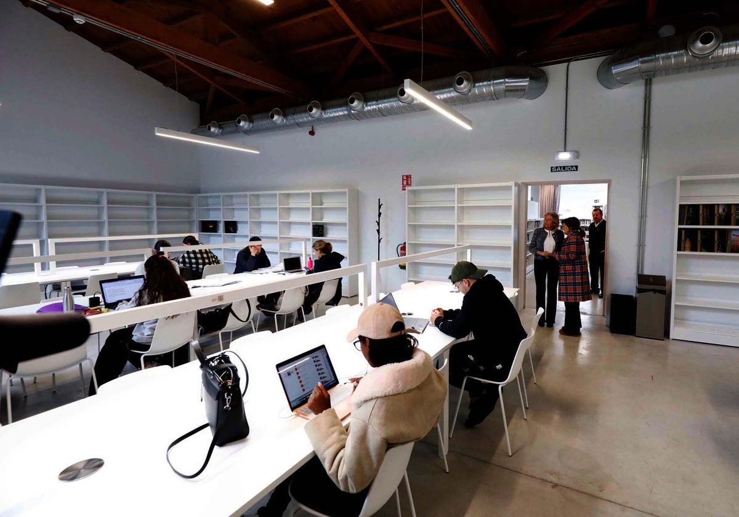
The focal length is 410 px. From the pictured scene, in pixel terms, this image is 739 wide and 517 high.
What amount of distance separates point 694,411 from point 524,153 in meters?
3.89

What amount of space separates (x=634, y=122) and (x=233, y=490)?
5996 millimetres

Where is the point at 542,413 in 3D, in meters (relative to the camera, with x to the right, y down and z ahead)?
(1.33, 1.19, 3.19)

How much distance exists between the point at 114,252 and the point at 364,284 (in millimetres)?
2700

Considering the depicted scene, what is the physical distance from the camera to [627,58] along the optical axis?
4715mm

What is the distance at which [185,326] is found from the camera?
10.4 feet

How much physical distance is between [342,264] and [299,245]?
1.17 meters

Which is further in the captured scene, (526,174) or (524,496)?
(526,174)

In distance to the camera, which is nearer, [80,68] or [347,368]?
[347,368]

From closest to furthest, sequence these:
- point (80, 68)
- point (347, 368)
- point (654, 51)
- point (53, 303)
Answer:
point (347, 368) → point (53, 303) → point (654, 51) → point (80, 68)

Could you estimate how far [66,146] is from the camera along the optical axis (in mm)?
7699

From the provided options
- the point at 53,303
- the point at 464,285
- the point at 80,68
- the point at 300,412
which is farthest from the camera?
the point at 80,68

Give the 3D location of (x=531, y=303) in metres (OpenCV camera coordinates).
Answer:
(2.65, 0.74, 6.75)

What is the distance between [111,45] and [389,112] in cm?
578

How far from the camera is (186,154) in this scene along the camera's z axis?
31.9ft

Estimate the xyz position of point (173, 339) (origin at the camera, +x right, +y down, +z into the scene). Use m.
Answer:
(-1.48, 0.61, 3.13)

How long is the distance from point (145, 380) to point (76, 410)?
1.16 ft

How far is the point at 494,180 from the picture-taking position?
247 inches

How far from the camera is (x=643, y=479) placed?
2441 mm

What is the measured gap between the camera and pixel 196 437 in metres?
1.56

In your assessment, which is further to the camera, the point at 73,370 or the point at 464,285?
the point at 73,370

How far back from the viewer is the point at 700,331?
15.7 ft

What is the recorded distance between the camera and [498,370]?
2.82 metres
